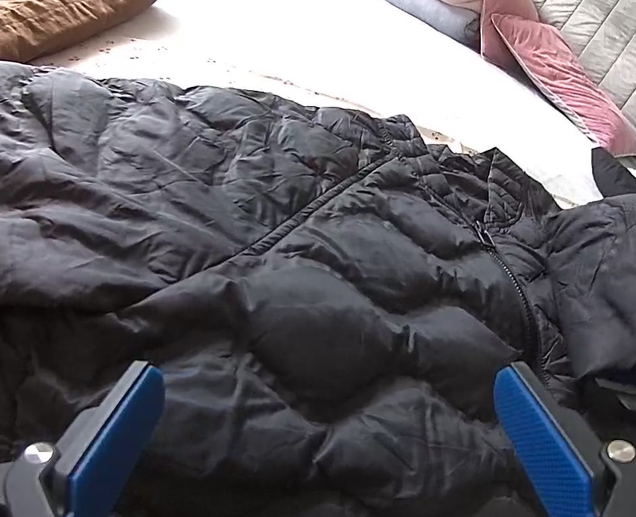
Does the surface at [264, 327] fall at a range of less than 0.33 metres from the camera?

yes

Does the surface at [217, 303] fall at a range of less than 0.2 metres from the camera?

yes

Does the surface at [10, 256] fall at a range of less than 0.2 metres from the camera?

yes

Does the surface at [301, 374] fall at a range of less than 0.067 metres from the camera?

no

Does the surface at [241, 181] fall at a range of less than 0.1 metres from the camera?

no

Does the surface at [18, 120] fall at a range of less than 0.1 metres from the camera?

no

